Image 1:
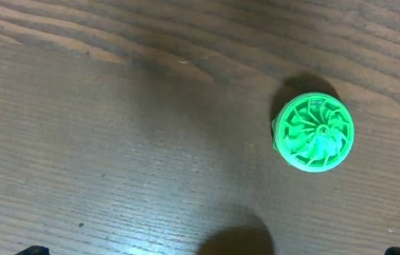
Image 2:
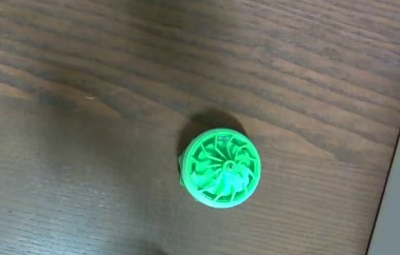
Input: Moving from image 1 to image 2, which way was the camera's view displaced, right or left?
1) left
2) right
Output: 2
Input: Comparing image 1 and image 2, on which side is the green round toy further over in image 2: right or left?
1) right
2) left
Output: 2
